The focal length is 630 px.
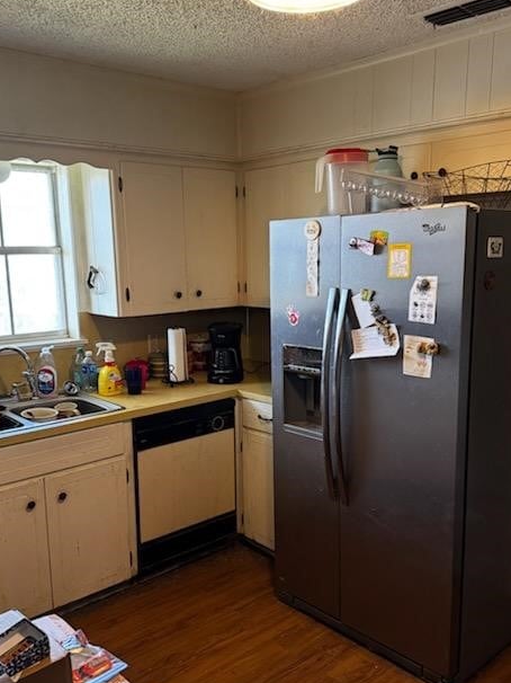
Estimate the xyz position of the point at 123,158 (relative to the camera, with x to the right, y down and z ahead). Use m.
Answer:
(-0.66, -0.91, 3.18)

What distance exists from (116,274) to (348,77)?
147cm

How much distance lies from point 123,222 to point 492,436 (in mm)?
2011

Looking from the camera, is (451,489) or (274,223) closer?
(451,489)

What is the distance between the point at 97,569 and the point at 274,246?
5.48ft

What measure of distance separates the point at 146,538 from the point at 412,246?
1885 millimetres

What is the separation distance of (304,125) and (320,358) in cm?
138

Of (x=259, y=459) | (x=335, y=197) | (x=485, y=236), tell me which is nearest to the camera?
(x=485, y=236)

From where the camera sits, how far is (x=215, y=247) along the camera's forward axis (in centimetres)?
361

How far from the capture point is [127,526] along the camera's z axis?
9.69ft

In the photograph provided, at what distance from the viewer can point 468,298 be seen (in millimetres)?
2088

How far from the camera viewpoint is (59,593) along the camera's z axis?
273 cm

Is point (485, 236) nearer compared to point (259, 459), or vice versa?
point (485, 236)

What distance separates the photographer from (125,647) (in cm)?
257

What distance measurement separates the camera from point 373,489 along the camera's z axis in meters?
2.41

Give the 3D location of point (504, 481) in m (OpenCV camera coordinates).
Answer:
(0.94, 0.53, 2.37)

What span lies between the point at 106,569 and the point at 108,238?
5.29 feet

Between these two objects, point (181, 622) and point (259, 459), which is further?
point (259, 459)

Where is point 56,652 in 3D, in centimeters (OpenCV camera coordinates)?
(-44, 69, 137)

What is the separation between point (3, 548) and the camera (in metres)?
2.54

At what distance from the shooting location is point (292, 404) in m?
2.74

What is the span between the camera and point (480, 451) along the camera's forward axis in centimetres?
223

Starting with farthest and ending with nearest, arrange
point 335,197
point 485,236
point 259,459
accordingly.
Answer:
point 259,459
point 335,197
point 485,236
